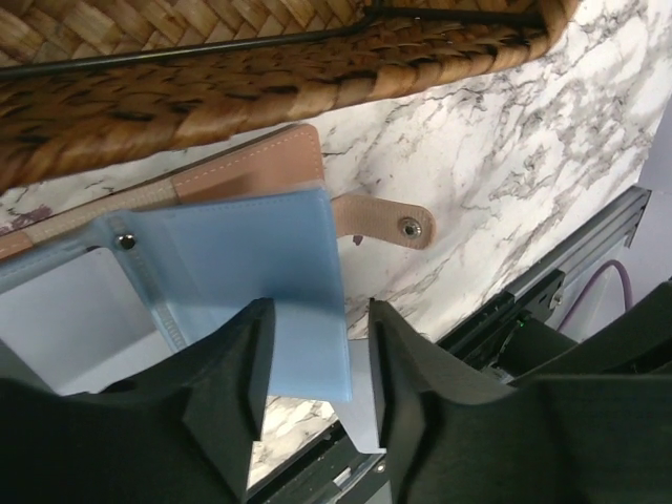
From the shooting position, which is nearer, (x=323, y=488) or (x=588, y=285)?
(x=323, y=488)

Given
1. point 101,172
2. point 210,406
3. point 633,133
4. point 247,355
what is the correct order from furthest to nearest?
1. point 633,133
2. point 101,172
3. point 247,355
4. point 210,406

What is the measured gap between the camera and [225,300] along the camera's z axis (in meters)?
0.150

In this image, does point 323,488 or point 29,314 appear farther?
point 323,488

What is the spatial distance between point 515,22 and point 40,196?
142 mm

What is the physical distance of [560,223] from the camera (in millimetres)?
403

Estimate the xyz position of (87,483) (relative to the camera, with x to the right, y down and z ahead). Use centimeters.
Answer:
(-2.8, 2.5, 4.5)

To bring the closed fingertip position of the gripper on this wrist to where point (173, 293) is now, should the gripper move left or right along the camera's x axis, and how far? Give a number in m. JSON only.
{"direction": "left", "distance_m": 0.053}

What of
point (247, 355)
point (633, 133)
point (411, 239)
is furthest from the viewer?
point (633, 133)

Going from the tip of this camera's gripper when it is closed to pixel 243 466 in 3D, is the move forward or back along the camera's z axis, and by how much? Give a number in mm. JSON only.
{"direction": "back", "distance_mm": 51}

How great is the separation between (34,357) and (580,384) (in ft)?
0.471

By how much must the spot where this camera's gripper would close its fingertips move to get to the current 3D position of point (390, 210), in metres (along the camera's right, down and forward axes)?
(0.028, -0.039, 0.026)

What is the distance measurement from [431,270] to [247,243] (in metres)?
0.172

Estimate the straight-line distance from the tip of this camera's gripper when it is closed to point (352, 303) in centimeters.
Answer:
9.1

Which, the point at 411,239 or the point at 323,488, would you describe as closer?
the point at 411,239

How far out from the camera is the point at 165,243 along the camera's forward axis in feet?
0.449

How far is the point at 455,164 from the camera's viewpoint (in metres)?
0.243

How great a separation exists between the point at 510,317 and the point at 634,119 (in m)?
0.237

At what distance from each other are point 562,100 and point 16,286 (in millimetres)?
331

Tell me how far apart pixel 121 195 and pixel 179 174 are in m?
0.019

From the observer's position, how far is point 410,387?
7.3 cm

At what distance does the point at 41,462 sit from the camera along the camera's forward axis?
0.038m

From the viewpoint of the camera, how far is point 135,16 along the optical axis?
11.2 cm

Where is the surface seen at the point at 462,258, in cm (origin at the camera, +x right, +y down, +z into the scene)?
(9.0, 0.1, 30.1)

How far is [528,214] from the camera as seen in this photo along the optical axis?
344mm

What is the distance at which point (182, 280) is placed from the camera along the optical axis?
0.147 meters

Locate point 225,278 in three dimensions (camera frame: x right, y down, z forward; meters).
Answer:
(-0.040, 0.008, 0.144)
